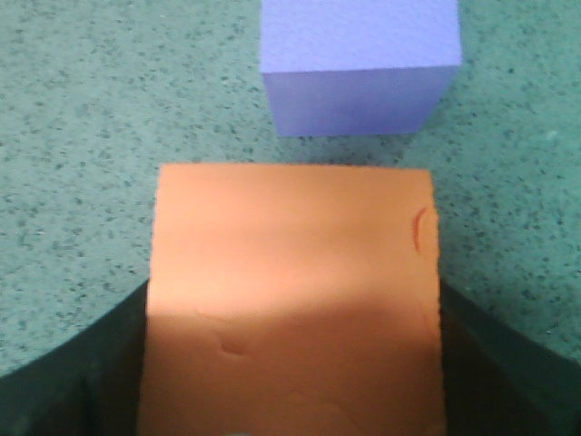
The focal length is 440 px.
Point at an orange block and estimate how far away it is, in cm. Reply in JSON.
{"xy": [293, 299], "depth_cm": 9.2}
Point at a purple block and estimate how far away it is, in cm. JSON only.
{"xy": [351, 67], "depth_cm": 13.7}
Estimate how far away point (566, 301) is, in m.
0.18
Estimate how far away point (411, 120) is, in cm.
17.8
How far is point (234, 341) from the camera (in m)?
0.09
